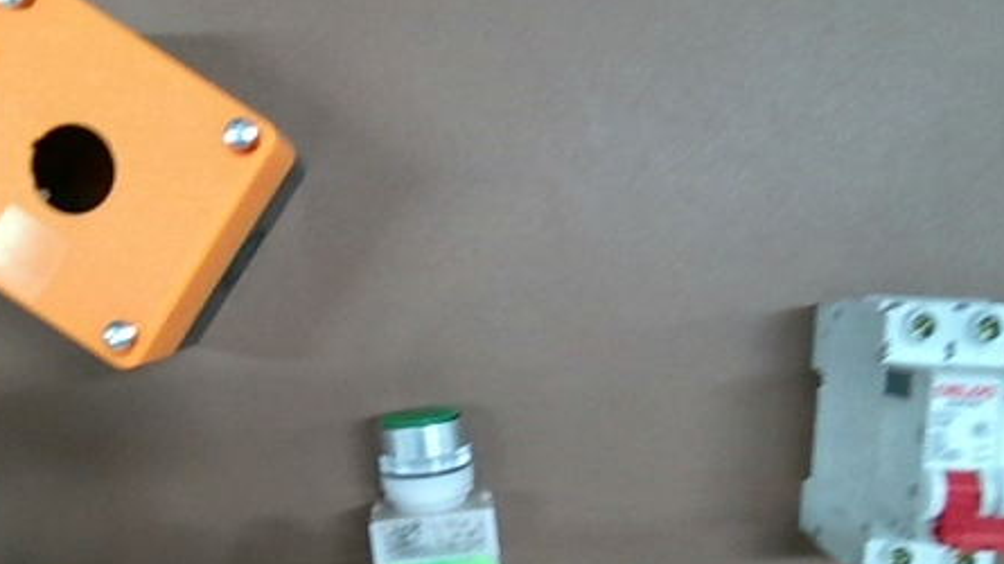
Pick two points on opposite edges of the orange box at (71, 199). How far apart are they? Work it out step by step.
Physical span ≈ 7.1 cm
Endpoints: (8, 296), (166, 54)
Span in pixels = √((166 - 8)² + (296 - 54)²) = 289 px
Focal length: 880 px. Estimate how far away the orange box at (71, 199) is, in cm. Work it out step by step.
Distance from the camera = focal length × physical span / span in pixels = 880 × 7.1 / 289 = 21.6 cm
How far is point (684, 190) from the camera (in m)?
0.272
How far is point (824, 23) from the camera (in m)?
0.265
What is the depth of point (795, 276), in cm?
27.5
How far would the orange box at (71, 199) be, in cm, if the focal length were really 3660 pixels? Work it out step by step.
Distance from the camera = focal length × physical span / span in pixels = 3660 × 7.1 / 289 = 89.9 cm
